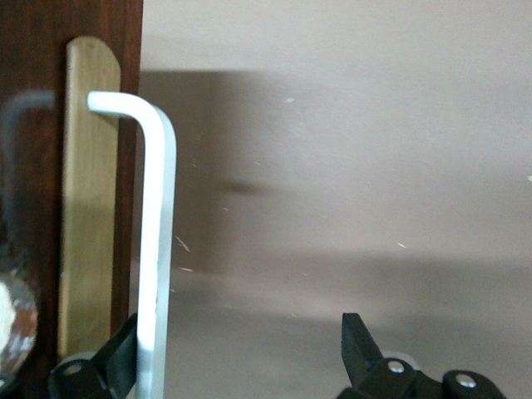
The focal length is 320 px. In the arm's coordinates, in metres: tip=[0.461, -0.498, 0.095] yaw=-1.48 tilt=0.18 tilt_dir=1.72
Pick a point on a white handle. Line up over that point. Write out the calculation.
White handle: at (120, 104)
Going straight down, the gripper lands at: (277, 266)
Gap right in the picture ≈ -0.036 m
Gap up in the picture ≈ 0.104 m
Picture right, in the arm's axes = (cos(yaw), sin(yaw)) = (cos(-1.48), sin(-1.48)) = (0.091, -0.996)
Picture up, in the arm's axes = (-sin(yaw), cos(yaw)) = (0.996, 0.091)
Move = gap right × picture right + gap up × picture up = -0.036 × (0.091, -0.996) + 0.104 × (0.996, 0.091) = (0.100, 0.045) m
Target = tip + move = (0.461, -0.498) + (0.100, 0.045) = (0.561, -0.453) m
Length of the move = √(0.100² + 0.045²) = 0.110 m
Already lined up (within 0.02 m)? 0.110 ≥ 0.02, so no
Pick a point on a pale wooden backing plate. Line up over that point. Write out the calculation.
Pale wooden backing plate: at (93, 68)
Going straight down, the gripper lands at: (277, 266)
Gap right in the picture ≈ -0.050 m
Gap up in the picture ≈ 0.119 m
Picture right, in the arm's axes = (cos(yaw), sin(yaw)) = (cos(-1.48), sin(-1.48)) = (0.091, -0.996)
Picture up, in the arm's axes = (-sin(yaw), cos(yaw)) = (0.996, 0.091)
Move = gap right × picture right + gap up × picture up = -0.050 × (0.091, -0.996) + 0.119 × (0.996, 0.091) = (0.114, 0.061) m
Target = tip + move = (0.461, -0.498) + (0.114, 0.061) = (0.575, -0.437) m
Length of the move = √(0.114² + 0.061²) = 0.129 m
Already lined up (within 0.02 m)? 0.129 ≥ 0.02, so no
